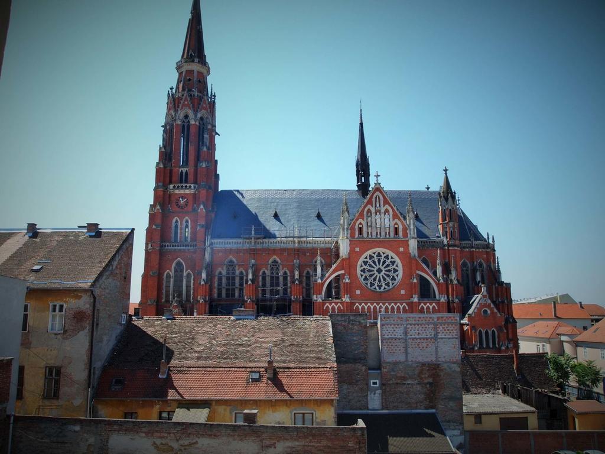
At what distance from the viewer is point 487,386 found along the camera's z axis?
137 feet

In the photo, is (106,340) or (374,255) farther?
(374,255)

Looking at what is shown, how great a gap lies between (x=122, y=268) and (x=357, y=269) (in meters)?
26.2

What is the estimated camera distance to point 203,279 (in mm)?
53688

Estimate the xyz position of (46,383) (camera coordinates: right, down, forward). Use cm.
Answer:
(-1208, 739, 2528)

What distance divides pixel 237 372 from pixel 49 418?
28.2 ft

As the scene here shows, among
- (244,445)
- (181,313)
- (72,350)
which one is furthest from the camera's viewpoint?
(181,313)

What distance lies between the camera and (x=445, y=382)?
96.6 ft

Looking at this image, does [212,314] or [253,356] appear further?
[212,314]

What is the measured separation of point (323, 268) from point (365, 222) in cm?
685

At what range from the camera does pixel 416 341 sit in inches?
1188

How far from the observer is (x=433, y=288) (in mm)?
51844

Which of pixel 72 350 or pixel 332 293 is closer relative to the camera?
pixel 72 350

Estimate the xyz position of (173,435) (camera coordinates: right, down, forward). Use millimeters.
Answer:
(-4841, 7810, 20047)

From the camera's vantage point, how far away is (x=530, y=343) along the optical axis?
76875 millimetres

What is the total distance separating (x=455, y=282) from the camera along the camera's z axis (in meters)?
54.2

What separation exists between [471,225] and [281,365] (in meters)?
41.6

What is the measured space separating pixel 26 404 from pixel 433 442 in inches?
759

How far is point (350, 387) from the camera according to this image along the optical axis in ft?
94.8

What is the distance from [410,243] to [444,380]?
76.4ft

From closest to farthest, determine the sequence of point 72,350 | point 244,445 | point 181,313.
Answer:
point 244,445
point 72,350
point 181,313

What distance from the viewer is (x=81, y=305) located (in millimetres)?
26062

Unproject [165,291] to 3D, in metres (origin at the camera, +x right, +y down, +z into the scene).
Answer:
(-14.14, 6.66, 55.03)
